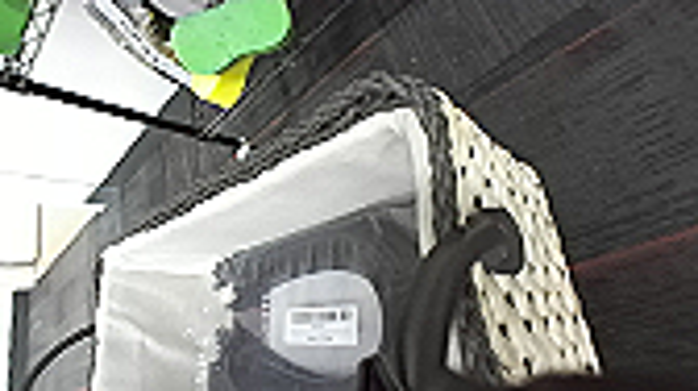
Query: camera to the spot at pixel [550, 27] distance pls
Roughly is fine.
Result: roughly 594 mm
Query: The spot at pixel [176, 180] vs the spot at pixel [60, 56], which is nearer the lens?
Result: the spot at pixel [60, 56]
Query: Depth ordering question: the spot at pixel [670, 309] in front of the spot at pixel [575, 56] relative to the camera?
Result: yes
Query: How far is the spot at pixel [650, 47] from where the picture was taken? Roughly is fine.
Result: roughly 507 mm
